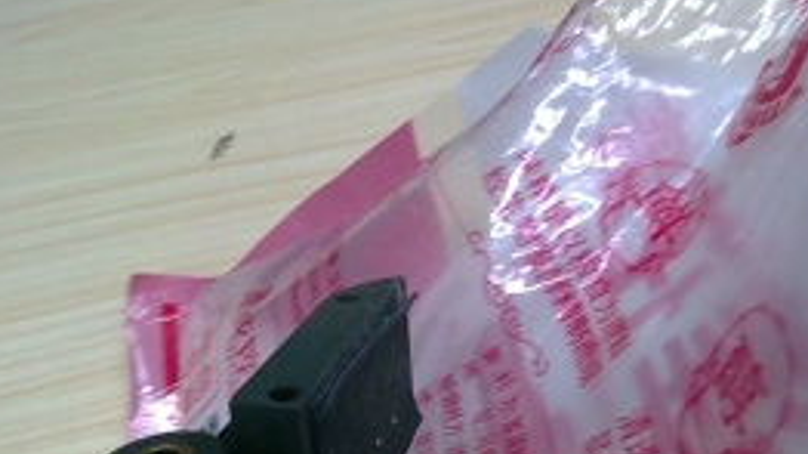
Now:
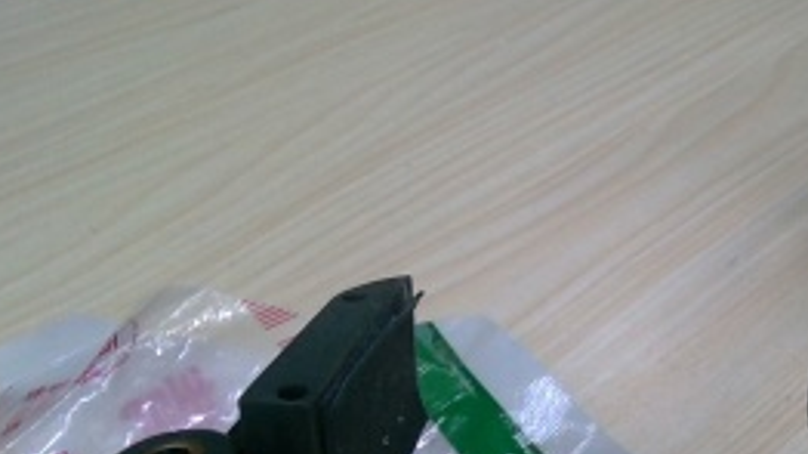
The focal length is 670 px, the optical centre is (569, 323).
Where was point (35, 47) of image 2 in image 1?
out of view
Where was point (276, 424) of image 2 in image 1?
on the gripper
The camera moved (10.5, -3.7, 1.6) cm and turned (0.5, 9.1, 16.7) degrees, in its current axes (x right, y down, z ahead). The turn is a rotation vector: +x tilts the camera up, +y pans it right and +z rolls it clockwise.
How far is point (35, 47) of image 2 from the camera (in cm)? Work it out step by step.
In image 1: out of view, so can't triangulate
Estimated depth ~ 32.0 cm
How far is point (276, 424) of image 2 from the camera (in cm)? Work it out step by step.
In image 1: it moves with the camera, so can't triangulate
Estimated depth ~ 6.9 cm
